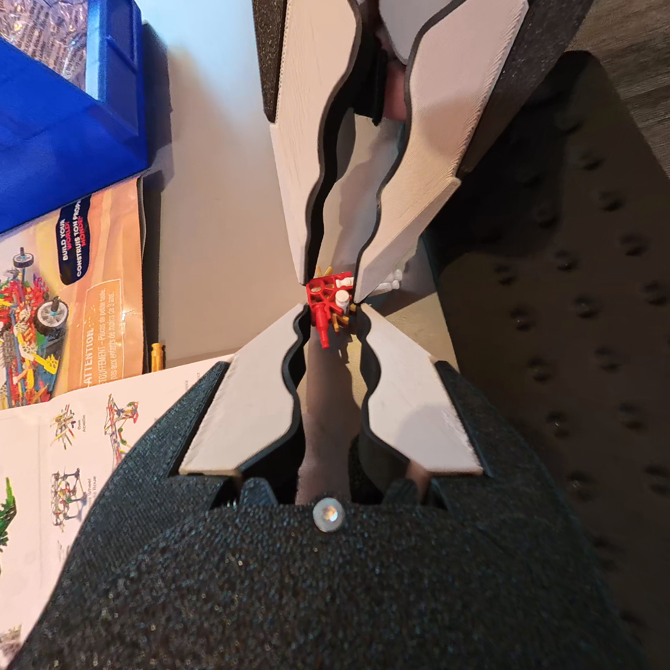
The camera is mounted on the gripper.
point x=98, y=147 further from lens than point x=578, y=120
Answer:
Yes
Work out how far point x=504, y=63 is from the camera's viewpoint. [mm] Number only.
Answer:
78
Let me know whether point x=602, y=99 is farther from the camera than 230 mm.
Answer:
No
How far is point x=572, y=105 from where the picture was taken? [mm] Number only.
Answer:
133
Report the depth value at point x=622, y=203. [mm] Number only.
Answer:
119
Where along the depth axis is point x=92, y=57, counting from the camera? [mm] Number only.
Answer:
184
